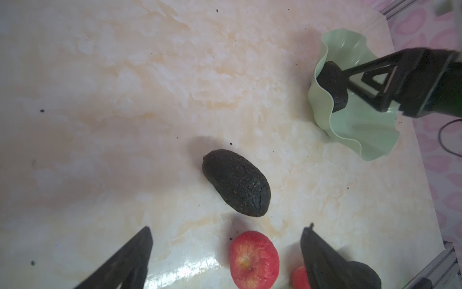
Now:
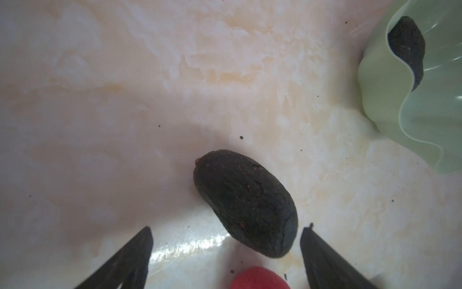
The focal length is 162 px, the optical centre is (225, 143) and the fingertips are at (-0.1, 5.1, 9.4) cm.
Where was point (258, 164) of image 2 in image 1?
[242, 157]
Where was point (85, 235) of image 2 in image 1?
[133, 210]
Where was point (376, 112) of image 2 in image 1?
[322, 123]
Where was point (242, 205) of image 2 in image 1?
[234, 179]
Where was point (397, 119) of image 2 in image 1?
[329, 126]
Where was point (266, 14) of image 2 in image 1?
[241, 63]
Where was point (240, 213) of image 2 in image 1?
[233, 184]
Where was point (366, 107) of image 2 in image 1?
[316, 120]
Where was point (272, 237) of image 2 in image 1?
[254, 198]
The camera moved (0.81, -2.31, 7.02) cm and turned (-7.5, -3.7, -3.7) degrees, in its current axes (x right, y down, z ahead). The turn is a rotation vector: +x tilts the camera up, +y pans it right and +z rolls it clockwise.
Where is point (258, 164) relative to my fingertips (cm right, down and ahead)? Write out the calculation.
In image 1: (242, 157)
Lens distortion: small
With the camera's turn undone = (242, 157) rotated by (7.5, 3.7, 3.7) degrees = (252, 137)
Parallax in y = 137 - 164 = -27 px
Pixels from centre = 137 - 143 = -6 px
Depth = (focal length · move down - pixels from centre · move ahead) / parallax = (162 · (-2.31) - (-6) · 7.02) / (-27) = (-374.22 - (-42.12)) / (-27) = -332.1 / (-27) = 12.3 cm
Right of the camera = (x - centre x) · depth / focal length = (258 - 225) · 12.3 / 162 = 2.5 cm
Down from the camera = (y - centre y) · depth / focal length = (164 - 143) · 12.3 / 162 = 1.6 cm
From the fingertips = (right, down, depth) - fingertips = (2.5, 1.6, 12.3) - (-0.1, 5.1, 9.4) = (2.6, -3.5, 2.9) cm
Is that point where the fingertips would close? no
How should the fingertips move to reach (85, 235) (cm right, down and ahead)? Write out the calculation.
In image 1: (133, 210)
Lens distortion: small
With the camera's turn undone = (133, 210) rotated by (7.5, 3.7, 3.7) degrees = (147, 179)
Parallax in x = 147 - 85 = 62 px
Pixels from centre = 147 - 225 = -78 px
Depth = (focal length · move right - pixels from centre · move ahead) / parallax = (162 · 0.81 - (-78) · 7.02) / 62 = (131.22 - (-547.56)) / 62 = 678.78 / 62 = 10.9 cm
Right of the camera ≈ -9.4 cm
Down from the camera ≈ 5.7 cm
From the fingertips = (right, down, depth) - fingertips = (-9.4, 5.7, 10.9) - (-0.1, 5.1, 9.4) = (-9.3, 0.6, 1.5) cm
Is that point where the fingertips would close? no
